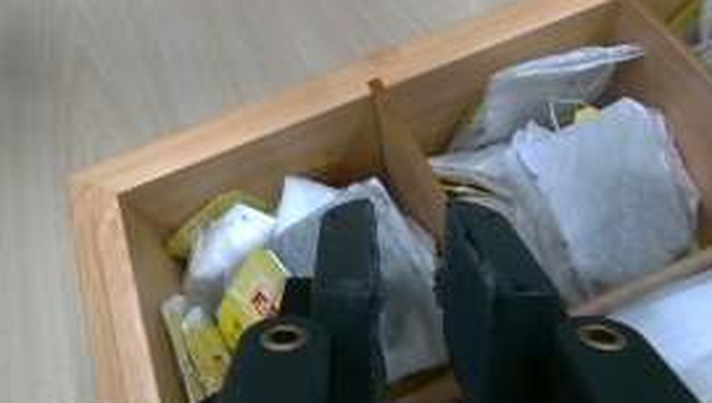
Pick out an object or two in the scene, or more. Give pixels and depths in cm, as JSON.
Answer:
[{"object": "white paper tea bag", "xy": [399, 275], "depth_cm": 10.8}]

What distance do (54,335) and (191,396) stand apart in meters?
0.109

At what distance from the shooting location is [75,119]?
251 mm

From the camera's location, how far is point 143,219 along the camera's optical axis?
146mm

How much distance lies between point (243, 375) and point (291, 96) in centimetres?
9.3

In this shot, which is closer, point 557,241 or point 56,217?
point 557,241

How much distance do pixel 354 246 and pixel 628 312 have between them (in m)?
0.064

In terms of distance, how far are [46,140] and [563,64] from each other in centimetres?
21.4

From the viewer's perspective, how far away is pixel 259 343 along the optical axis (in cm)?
6.8

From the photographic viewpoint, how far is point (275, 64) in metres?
0.252

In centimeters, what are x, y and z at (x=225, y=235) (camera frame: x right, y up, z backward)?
(-3.4, -0.9, -14.7)

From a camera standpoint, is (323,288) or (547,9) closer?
(323,288)

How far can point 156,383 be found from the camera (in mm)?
113

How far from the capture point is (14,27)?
0.287 m

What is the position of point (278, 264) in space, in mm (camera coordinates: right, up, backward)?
(-16, -13, -119)

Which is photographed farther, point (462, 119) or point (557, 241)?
point (462, 119)

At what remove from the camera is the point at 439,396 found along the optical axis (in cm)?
10.5

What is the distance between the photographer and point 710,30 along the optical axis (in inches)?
5.80
